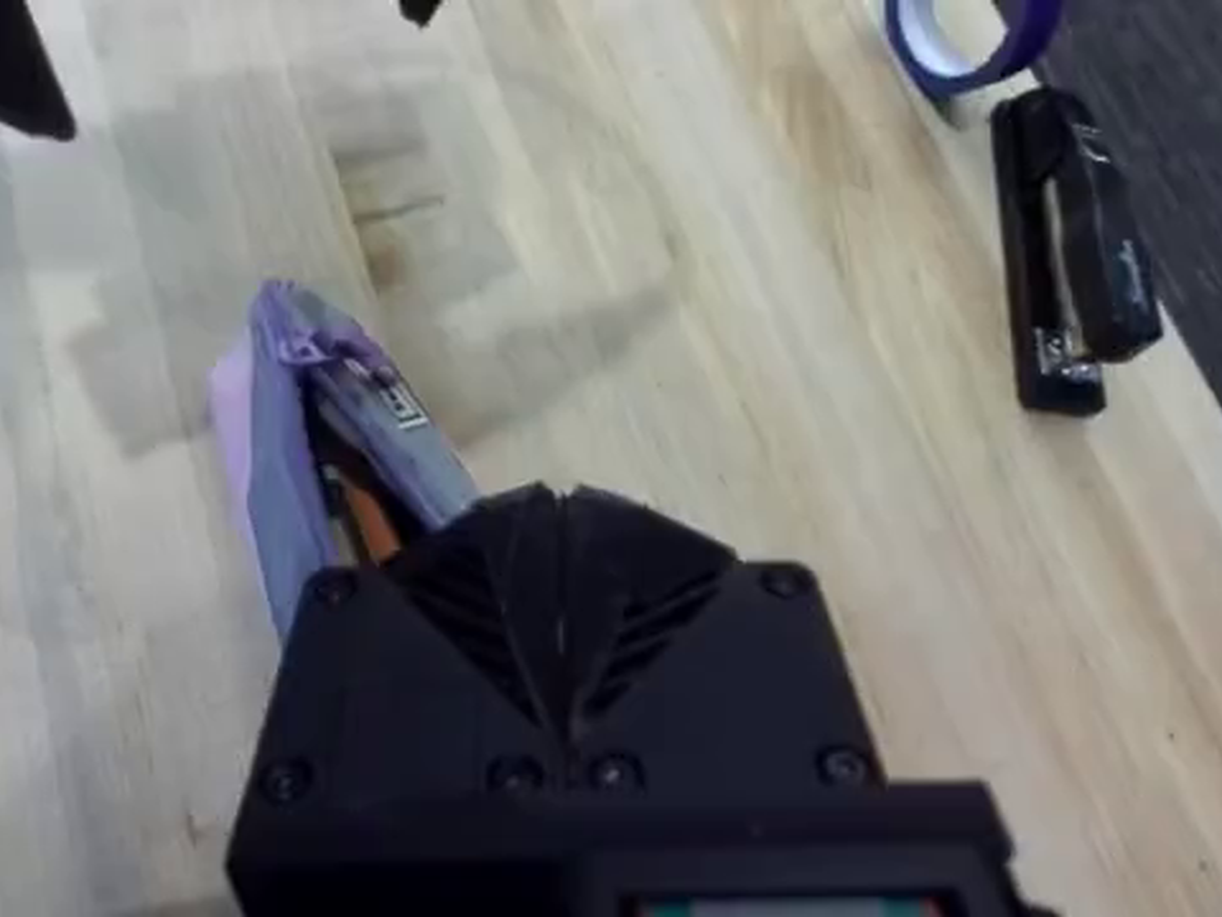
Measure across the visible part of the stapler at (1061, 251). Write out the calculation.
True size ~ 6.4 cm
Edge pixels: (1006, 257), (1143, 244)
Size in pixels = sqrt((1143 - 1006)**2 + (257 - 244)**2) = 138 px
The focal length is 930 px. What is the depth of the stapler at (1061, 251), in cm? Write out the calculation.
Distance from the camera = focal length * true size / size in pixels = 930 * 6.4 / 138 = 43.1 cm
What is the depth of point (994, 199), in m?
0.506
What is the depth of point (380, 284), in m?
0.420
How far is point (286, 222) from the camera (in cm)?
42.2
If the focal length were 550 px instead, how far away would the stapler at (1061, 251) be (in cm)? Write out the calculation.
Distance from the camera = focal length * true size / size in pixels = 550 * 6.4 / 138 = 25.5 cm
